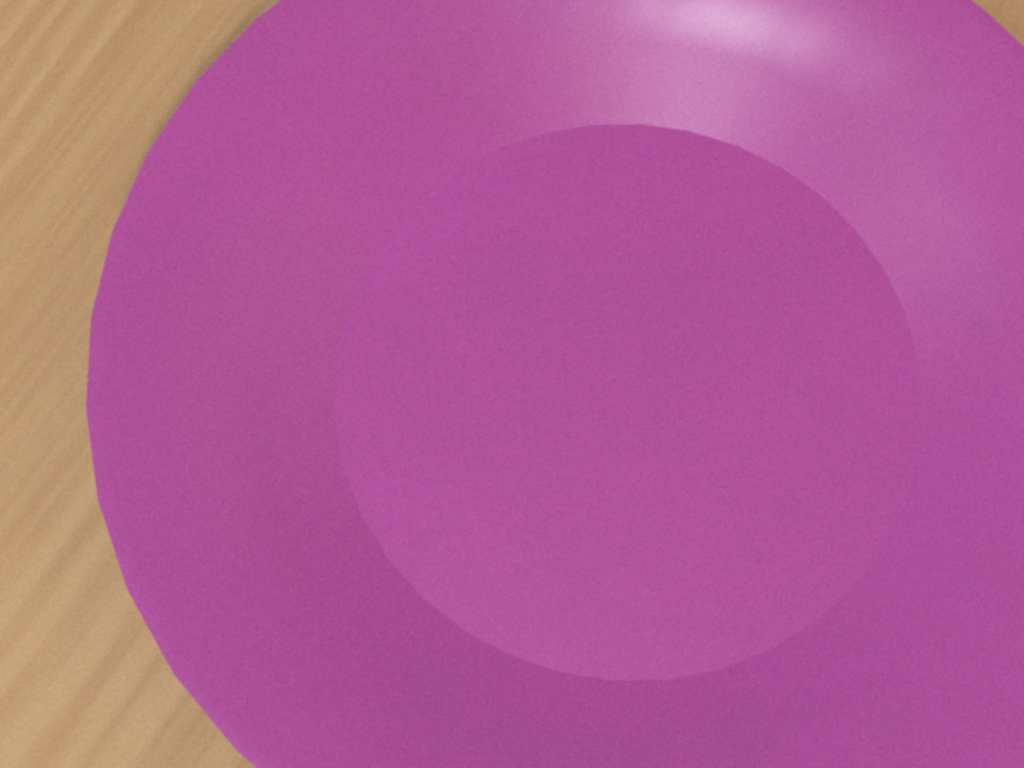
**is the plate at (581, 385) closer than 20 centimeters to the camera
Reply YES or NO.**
NO

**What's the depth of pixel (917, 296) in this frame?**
32.8 centimeters

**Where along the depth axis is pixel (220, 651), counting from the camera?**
29.2 centimeters

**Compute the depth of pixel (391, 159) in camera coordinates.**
33.3 centimeters

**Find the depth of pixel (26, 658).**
31.1 centimeters

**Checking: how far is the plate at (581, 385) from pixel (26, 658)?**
10.4 centimeters

